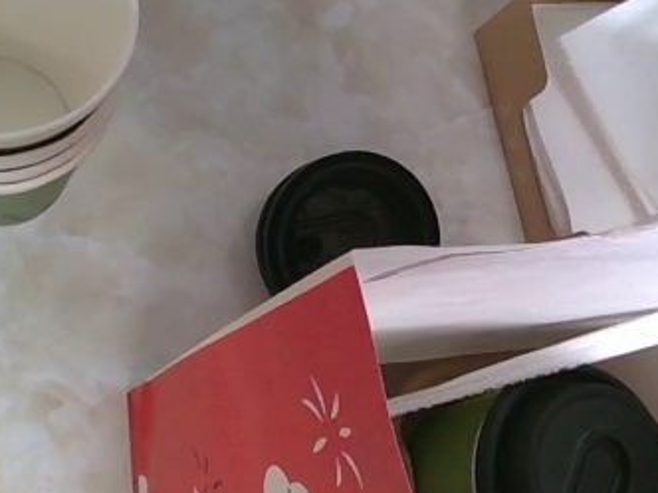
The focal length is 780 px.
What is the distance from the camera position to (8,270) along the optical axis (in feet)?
1.168

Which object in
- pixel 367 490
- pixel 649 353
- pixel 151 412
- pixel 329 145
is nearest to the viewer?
pixel 367 490

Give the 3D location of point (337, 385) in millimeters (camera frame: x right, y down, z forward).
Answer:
(2, 25, 142)

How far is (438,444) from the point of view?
0.334 meters

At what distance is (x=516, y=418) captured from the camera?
298 millimetres

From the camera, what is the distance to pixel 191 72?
409mm

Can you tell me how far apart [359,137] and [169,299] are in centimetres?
14.1

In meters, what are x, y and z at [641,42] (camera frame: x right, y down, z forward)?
(0.176, -0.115, 0.433)

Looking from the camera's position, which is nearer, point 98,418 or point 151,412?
point 151,412

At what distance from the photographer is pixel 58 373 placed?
353mm

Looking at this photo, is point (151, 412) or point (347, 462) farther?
point (151, 412)

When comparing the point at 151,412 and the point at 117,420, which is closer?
the point at 151,412

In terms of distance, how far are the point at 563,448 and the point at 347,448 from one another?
17.8cm

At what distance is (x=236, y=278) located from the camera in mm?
393

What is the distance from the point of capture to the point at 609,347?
292 mm

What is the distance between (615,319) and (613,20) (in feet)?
0.690

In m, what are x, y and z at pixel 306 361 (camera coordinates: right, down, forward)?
(-0.004, 0.023, 0.155)

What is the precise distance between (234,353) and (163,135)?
22.4 centimetres

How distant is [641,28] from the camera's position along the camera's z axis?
1.415ft

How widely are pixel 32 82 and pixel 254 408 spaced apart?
0.677ft

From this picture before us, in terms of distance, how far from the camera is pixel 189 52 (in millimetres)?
411

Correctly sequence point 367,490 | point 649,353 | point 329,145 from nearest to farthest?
1. point 367,490
2. point 649,353
3. point 329,145

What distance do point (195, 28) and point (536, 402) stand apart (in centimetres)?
26.0
